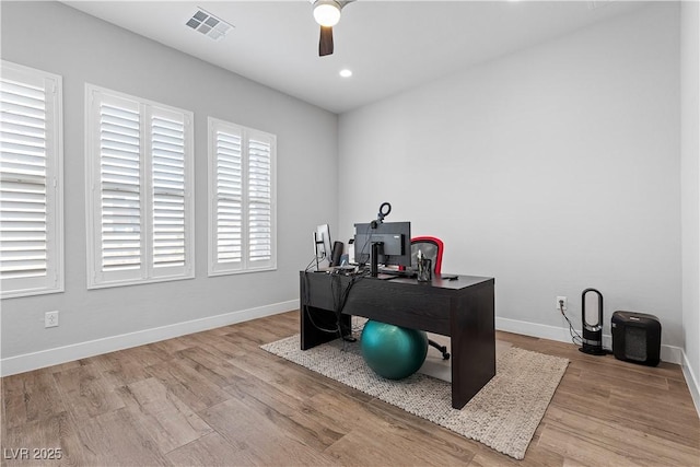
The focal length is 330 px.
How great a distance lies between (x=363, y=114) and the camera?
520 cm

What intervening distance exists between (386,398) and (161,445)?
134cm

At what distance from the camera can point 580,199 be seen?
326 centimetres

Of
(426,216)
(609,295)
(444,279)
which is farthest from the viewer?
(426,216)

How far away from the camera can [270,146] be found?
14.9 feet

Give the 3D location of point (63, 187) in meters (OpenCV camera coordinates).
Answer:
(-2.50, -0.40, 2.85)

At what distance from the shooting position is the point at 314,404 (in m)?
2.16

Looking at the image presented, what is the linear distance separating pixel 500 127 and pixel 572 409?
2912mm

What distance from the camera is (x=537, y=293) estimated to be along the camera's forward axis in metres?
3.53

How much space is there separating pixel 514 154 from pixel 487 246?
1.09 m

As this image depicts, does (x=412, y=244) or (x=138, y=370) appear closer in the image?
(x=138, y=370)

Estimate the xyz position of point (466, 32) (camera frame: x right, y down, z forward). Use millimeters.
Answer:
(1170, -2022, 3279)

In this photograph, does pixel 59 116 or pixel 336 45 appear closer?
pixel 59 116

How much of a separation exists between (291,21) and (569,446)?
3819 millimetres

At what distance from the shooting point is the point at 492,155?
3.83 meters

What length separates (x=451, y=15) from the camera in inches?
119

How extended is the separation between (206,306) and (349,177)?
291 cm

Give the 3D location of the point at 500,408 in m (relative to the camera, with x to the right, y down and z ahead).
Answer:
(0.96, 1.11, 2.07)

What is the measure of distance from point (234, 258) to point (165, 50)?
2.43 m

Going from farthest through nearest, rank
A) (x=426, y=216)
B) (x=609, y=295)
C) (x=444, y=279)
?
1. (x=426, y=216)
2. (x=609, y=295)
3. (x=444, y=279)

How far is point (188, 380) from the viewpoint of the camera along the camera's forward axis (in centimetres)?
253

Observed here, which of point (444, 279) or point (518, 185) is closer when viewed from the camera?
point (444, 279)

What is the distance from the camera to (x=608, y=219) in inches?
122
